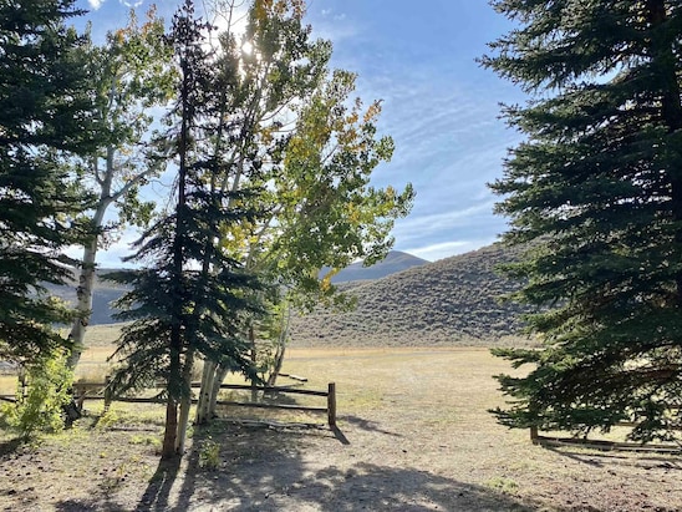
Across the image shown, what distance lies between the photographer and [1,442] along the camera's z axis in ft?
36.3

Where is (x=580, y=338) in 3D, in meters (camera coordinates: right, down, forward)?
(3.95, 1.36, 7.44)

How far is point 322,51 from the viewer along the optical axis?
631 inches

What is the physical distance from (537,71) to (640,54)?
1718mm

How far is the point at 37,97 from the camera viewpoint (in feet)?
27.9

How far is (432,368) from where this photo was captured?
35.3 meters

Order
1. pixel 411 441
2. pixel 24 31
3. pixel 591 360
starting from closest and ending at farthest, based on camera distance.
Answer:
pixel 591 360 < pixel 24 31 < pixel 411 441

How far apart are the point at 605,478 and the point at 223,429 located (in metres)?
10.6

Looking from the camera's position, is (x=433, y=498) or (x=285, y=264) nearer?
(x=433, y=498)

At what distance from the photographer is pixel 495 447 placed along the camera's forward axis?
1232cm

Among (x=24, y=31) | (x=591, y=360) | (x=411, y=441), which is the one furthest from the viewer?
(x=411, y=441)

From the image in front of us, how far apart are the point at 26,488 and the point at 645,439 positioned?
10.5 meters

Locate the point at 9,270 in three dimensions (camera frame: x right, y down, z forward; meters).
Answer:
(-6.31, 0.28, 8.39)

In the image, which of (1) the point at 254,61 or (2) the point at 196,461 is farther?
(1) the point at 254,61

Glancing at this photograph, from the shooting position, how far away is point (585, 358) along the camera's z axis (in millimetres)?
7788

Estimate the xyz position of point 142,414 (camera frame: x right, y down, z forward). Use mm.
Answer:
(-6984, 5556, 15570)

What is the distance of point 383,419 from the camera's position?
16.7m

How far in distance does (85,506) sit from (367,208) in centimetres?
1231

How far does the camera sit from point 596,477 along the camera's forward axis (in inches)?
371

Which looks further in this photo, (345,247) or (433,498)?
(345,247)

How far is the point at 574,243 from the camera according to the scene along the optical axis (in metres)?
8.02

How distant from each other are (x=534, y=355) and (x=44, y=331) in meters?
9.55

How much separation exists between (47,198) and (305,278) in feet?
27.1
